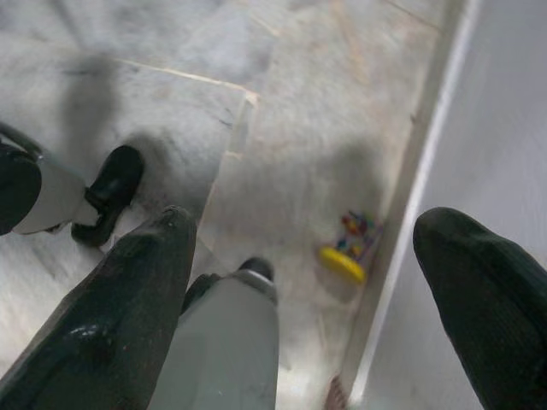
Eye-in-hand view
**Distance of the tiled floor at (x=326, y=102) from the lens (cm)? A rough figure will do. Just the number.**
64

**Tell me: the spot at pixel (x=320, y=231) or the spot at pixel (x=514, y=259), which is nearer the camera?**
spot at pixel (x=514, y=259)

**Estimate the camera's range to the spot at pixel (x=279, y=23). Answer in cm. A rough figure will do. Just the number.**
64

**Which of the spot at pixel (x=328, y=274) and the spot at pixel (x=426, y=187) is at the front, depth-wise?**
spot at pixel (x=426, y=187)

**Roughly how far is the tiled floor at (x=326, y=102) from the spot at pixel (x=514, y=259) in the actual scene (cm)? A rough figure will do. Just the number.**
61

**Can you measure the spot at pixel (x=279, y=23) to the spot at pixel (x=426, y=187) (cm)? A rough figure will do. Just the number.**
40

**Please report the distance between the lens and the spot at pixel (x=508, y=265). Answer in cm. A rough figure will do. Just the number.**
7

